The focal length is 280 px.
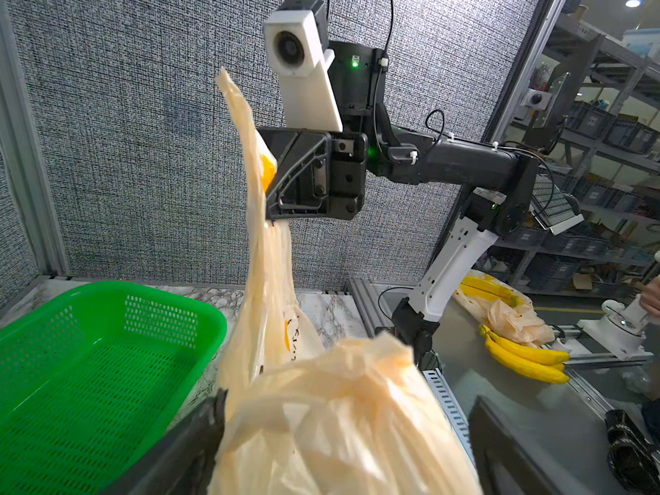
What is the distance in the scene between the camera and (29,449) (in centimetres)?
35.5

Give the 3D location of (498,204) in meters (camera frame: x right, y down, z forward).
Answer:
(0.274, -0.064, 0.437)

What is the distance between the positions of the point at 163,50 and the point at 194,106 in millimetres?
94

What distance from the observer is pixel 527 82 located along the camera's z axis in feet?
2.21

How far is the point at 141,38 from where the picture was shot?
0.53 m

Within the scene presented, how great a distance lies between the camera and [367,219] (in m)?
0.79

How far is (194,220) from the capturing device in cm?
69.3

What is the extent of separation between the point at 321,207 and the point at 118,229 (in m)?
0.65

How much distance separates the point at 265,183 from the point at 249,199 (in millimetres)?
16

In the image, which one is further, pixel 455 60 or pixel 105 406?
pixel 455 60

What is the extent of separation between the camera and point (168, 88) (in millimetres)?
566

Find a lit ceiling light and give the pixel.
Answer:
(632,3)

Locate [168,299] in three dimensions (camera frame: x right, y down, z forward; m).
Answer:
(-0.283, 0.086, 0.495)

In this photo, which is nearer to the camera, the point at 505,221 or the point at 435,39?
the point at 505,221

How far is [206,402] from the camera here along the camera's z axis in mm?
87

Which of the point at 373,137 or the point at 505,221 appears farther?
the point at 505,221

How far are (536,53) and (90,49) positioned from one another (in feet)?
3.07

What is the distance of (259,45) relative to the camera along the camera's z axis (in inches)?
22.09
